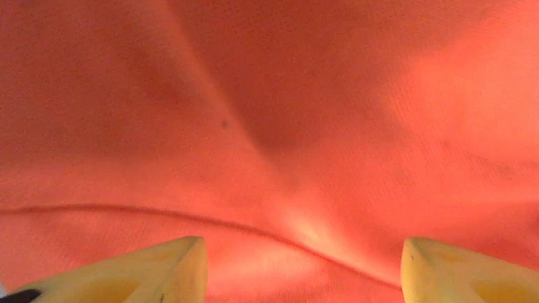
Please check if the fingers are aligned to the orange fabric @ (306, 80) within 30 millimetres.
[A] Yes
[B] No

[A]

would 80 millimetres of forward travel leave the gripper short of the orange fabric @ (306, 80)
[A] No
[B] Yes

[A]

